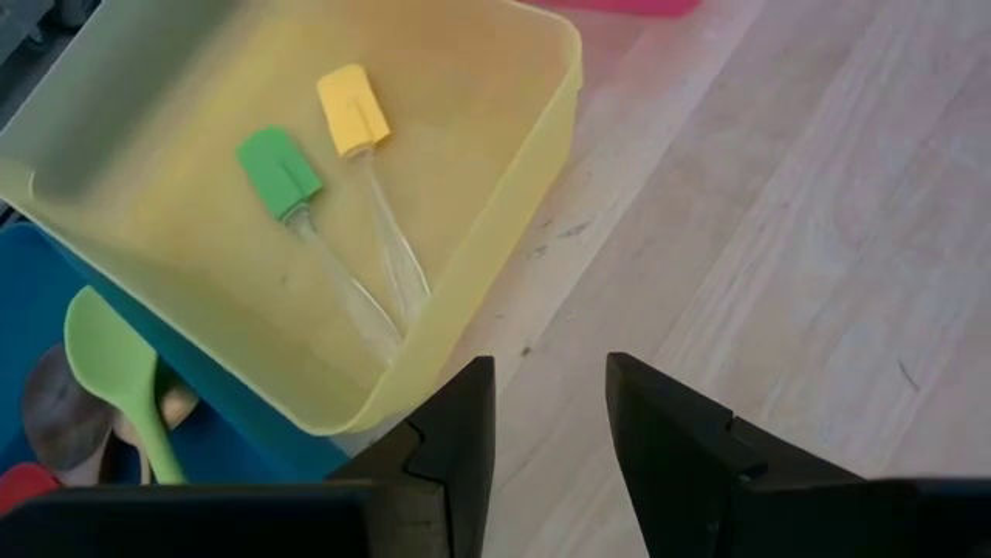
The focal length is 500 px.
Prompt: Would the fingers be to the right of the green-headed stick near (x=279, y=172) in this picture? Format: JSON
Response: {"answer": true}

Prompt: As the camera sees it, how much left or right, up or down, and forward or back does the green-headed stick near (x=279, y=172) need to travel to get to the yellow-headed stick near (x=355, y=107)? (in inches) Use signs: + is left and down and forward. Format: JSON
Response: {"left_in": -1.7, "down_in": -1.4, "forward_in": 0.0}

